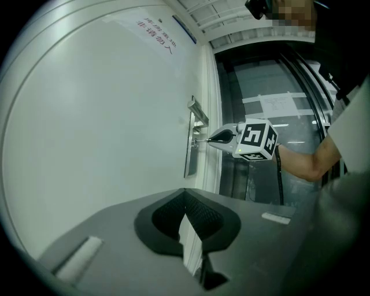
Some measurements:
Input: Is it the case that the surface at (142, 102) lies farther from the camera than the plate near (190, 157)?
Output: No
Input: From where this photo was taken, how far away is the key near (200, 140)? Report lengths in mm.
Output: 347
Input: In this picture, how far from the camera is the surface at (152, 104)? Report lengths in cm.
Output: 19.1
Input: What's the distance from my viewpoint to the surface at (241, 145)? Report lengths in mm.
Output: 178
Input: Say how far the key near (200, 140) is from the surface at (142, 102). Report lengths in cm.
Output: 24.7
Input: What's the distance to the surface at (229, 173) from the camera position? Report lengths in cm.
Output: 53.4
